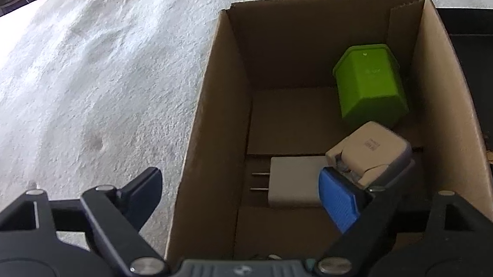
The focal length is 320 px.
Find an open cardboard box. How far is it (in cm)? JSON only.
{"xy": [218, 93], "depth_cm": 19.3}
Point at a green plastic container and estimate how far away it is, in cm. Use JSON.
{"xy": [370, 85], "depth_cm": 19.6}
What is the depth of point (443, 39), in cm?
15.6
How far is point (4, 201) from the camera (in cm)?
28.7
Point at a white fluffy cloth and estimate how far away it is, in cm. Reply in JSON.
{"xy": [95, 68], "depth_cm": 39.9}
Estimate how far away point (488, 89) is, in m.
0.217
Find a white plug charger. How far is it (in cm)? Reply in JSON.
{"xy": [293, 182], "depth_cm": 20.0}
